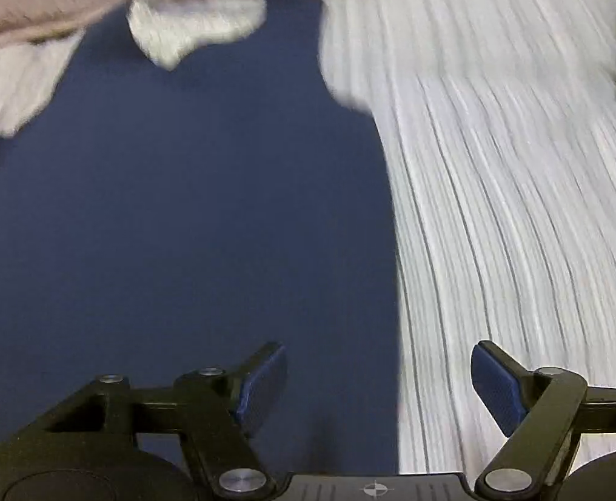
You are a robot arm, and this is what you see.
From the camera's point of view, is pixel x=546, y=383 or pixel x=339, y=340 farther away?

pixel x=339, y=340

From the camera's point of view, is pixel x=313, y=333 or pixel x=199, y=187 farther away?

pixel x=199, y=187

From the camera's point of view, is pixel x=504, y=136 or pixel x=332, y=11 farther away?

pixel x=332, y=11

